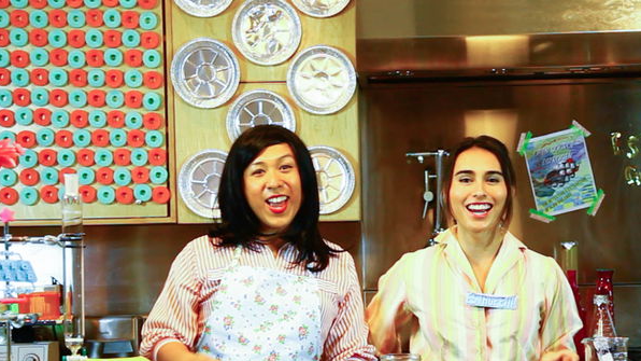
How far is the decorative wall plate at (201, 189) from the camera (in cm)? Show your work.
Edge pixels: (210, 149), (201, 218)
Real span ≈ 27.4 cm
Apparent span = √((210 − 201)² + (218 − 149)²) = 70 px
Focal length ≈ 1050 px
Distance from the camera = focal length × real span / apparent span = 1050 × 27.4 / 70 = 411.0 cm
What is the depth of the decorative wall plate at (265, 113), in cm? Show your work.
Edge pixels: (225, 122), (295, 114)
Real span ≈ 27.2 cm
Apparent span = √((295 − 225)² + (122 − 114)²) = 70 px
Distance from the camera = focal length × real span / apparent span = 1050 × 27.2 / 70 = 408.0 cm
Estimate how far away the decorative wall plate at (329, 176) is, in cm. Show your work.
Edge pixels: (324, 145), (335, 213)
Real span ≈ 26.7 cm
Apparent span = √((335 − 324)² + (213 − 145)²) = 69 px
Distance from the camera = focal length × real span / apparent span = 1050 × 26.7 / 69 = 406.3 cm
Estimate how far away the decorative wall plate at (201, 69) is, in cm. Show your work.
Edge pixels: (170, 73), (240, 73)
Real span ≈ 27.3 cm
Apparent span = 240 − 170 = 70 px
Distance from the camera = focal length × real span / apparent span = 1050 × 27.3 / 70 = 409.5 cm
